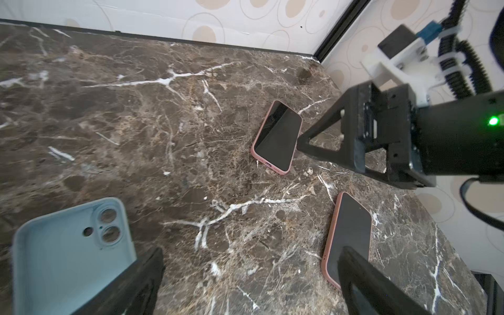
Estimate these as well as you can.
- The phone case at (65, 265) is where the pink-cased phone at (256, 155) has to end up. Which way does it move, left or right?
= left
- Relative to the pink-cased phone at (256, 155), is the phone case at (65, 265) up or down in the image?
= down
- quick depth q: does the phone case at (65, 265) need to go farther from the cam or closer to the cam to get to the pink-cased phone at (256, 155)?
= farther
